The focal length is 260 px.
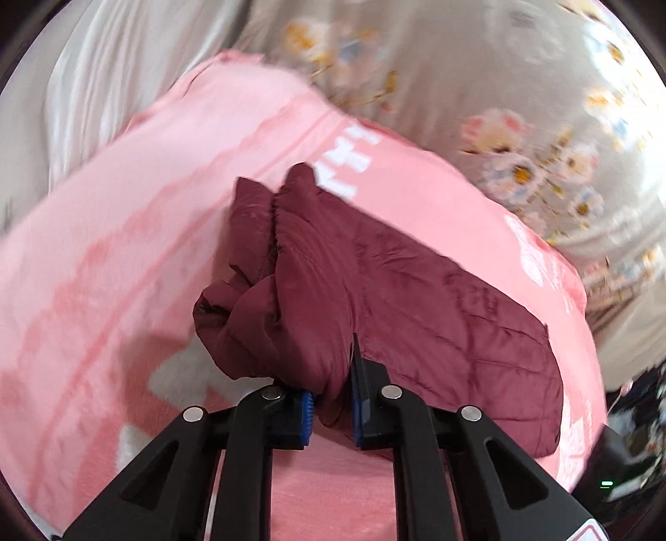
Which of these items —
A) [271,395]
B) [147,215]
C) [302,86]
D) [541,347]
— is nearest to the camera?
[271,395]

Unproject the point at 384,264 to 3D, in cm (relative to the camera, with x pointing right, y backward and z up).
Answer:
(5.4, -27.9, 1.6)

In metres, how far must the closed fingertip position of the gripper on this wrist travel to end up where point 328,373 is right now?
0.04

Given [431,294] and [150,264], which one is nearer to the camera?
[150,264]

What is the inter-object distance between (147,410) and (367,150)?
0.59m

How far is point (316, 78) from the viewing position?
0.56 meters

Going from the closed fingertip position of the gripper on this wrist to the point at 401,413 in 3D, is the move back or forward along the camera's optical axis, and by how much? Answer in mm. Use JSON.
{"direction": "back", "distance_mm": 64}

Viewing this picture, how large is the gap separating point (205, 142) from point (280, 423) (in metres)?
0.41

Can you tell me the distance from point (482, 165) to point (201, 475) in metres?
0.85

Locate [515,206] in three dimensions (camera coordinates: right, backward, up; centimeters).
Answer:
(62.0, -70.0, 24.7)

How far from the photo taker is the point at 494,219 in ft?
2.02

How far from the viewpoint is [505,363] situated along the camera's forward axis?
25.2cm

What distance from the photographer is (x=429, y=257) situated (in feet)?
1.02

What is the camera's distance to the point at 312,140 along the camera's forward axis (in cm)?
45.4

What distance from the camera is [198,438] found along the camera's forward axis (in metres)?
0.05

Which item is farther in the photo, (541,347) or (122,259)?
(541,347)

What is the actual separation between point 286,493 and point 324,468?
0.04m

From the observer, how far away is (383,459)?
0.18 meters

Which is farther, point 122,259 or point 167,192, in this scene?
point 167,192

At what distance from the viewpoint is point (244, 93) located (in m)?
0.40

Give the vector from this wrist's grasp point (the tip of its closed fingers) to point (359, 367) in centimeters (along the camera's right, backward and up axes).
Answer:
(1.0, 3.7, 0.1)

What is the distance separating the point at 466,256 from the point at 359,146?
331 millimetres

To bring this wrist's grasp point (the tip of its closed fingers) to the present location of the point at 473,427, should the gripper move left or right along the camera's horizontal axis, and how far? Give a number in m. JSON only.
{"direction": "right", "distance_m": 0.041}

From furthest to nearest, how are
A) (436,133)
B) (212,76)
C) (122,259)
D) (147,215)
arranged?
1. (436,133)
2. (212,76)
3. (147,215)
4. (122,259)

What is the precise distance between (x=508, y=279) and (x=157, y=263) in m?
0.61

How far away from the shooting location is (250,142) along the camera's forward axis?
1.229 feet

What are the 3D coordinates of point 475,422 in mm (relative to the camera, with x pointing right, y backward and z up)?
(42, -60, -43)
